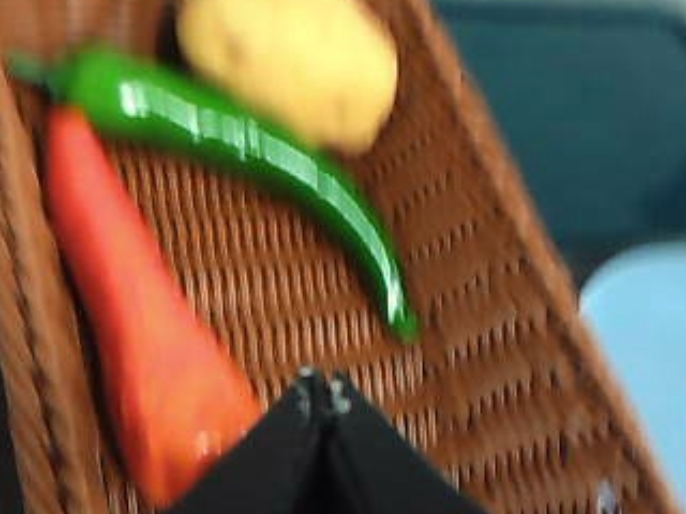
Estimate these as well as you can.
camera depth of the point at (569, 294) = 33.9 centimetres
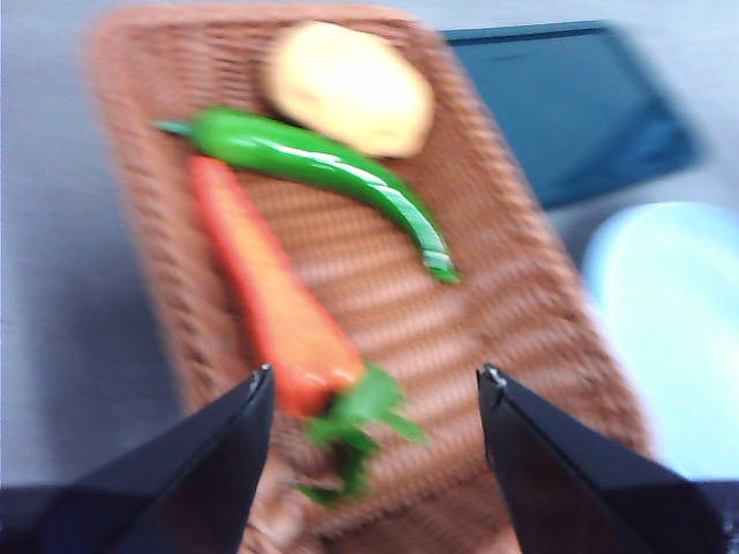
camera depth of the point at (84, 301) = 25.6 centimetres
